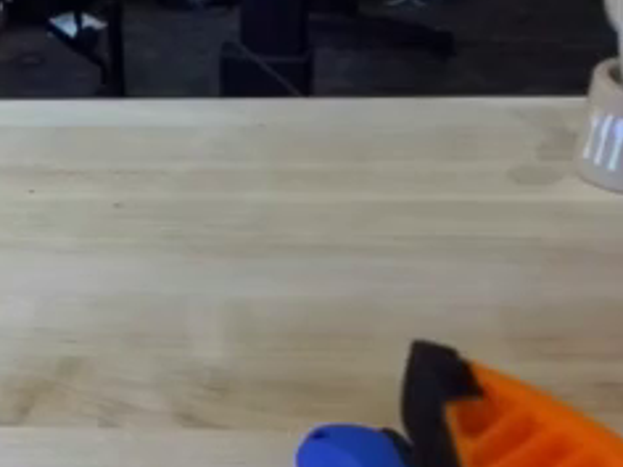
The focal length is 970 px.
- Check: the spot at (14, 51) nearer than 6000 mm to camera?
- Yes
- Less than 860 mm from the camera: is that where the spot at (421, 323) is?
- Yes
- At what distance from the camera does the spot at (294, 346) appear? Roughly is fine. Answer in a sentence.
- I'd estimate 449 mm.
- Report the depth value at the spot at (584, 193). Roughly is fine. Answer in a sentence.
- Its depth is about 571 mm.
- What is the distance between the camera and the spot at (252, 341)? Roughly is fine. Tell me briefly.
- About 449 mm.
